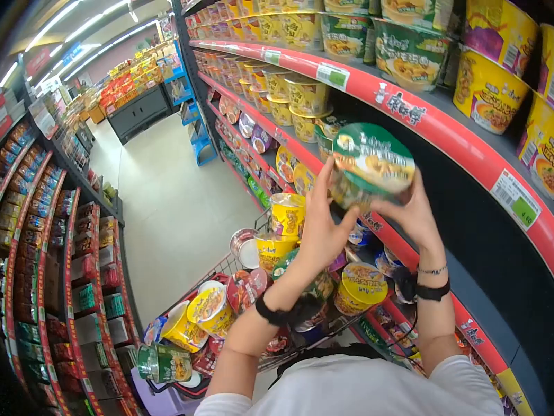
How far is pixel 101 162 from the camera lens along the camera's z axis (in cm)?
217.9

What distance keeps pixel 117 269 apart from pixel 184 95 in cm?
152.5

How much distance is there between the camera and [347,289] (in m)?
0.469

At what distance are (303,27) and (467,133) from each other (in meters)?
0.385

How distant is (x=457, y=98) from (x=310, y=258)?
1.088 feet

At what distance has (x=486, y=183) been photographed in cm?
16.9

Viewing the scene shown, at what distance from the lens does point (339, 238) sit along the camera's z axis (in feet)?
0.895

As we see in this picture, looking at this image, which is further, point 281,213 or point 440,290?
point 281,213

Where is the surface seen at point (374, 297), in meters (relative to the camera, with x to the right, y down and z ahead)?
(0.233, 0.219, 0.449)

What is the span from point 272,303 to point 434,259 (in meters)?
0.257

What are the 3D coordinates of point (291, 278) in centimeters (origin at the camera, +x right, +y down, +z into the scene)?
(1.8, 9.5, 27.6)

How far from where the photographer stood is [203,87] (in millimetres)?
1377

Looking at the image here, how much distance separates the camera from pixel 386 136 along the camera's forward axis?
304mm

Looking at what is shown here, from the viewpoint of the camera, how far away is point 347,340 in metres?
1.038

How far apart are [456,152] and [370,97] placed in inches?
6.34

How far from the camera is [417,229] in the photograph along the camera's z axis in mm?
265

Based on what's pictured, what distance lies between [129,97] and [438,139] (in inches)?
123.33

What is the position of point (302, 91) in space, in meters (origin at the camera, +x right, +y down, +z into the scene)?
(0.061, -0.299, 0.488)

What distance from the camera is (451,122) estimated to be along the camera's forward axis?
193mm
